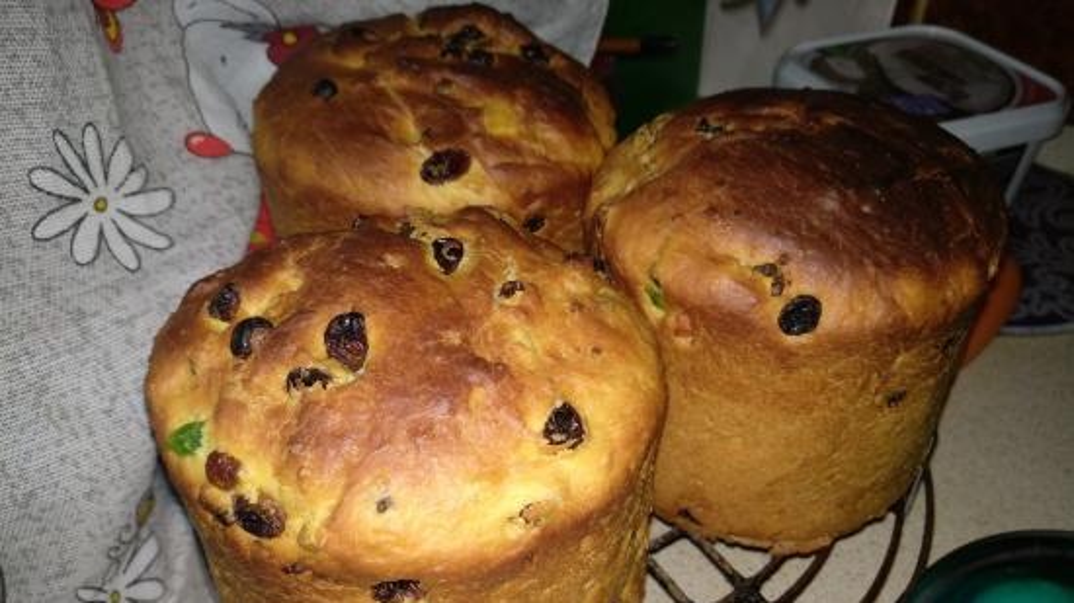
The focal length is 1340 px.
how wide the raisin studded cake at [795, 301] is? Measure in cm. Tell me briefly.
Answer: My estimate is 14 cm.
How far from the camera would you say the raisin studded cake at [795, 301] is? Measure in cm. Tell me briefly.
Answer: Looks like 38 cm.
